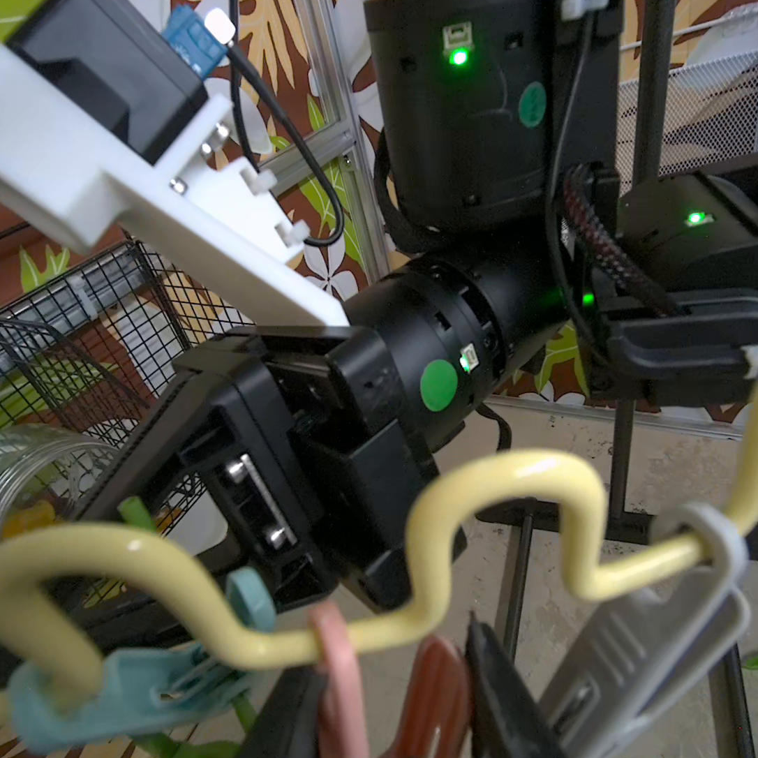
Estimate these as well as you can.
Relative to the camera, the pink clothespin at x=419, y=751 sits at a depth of 3.2 inches.
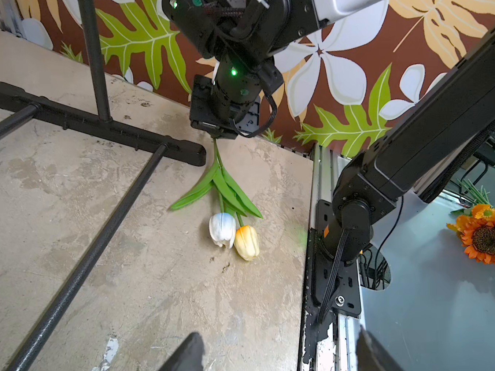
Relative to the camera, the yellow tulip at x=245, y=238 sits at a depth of 13.4 inches.
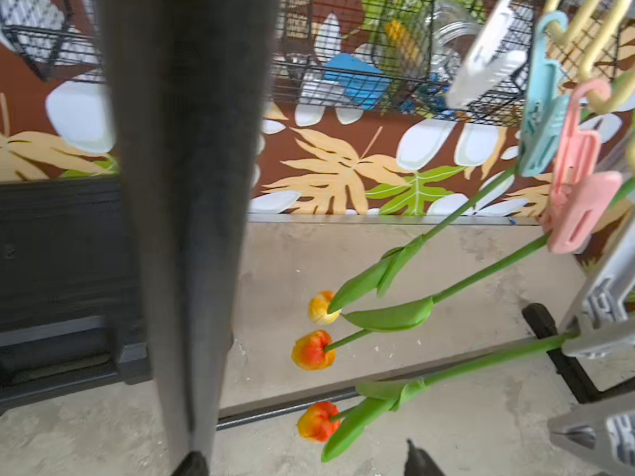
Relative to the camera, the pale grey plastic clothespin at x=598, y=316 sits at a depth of 5.5 inches.
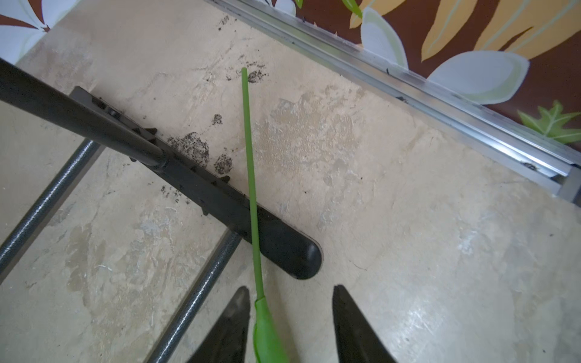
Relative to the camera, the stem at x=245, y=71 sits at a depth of 8.8 inches.
